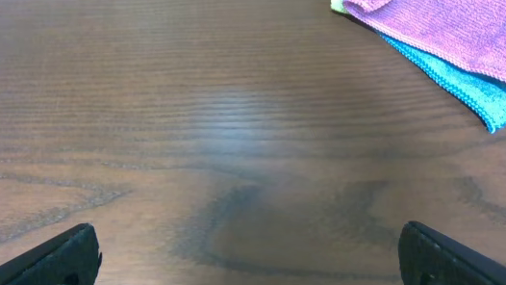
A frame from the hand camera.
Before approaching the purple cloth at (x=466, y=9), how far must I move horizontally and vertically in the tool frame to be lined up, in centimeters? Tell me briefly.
You'd move 15.2 centimeters right and 6.0 centimeters up.
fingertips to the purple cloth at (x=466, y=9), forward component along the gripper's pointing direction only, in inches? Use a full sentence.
The along-axis distance from the fingertips to the purple cloth at (x=466, y=9) works out to 6.3 inches.
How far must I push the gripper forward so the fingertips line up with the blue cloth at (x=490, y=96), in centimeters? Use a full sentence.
The forward distance from the fingertips along the tool axis to the blue cloth at (x=490, y=96) is 13.5 centimeters.
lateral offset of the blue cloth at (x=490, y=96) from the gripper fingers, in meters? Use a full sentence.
The lateral offset of the blue cloth at (x=490, y=96) from the gripper fingertips is 0.170 meters right.
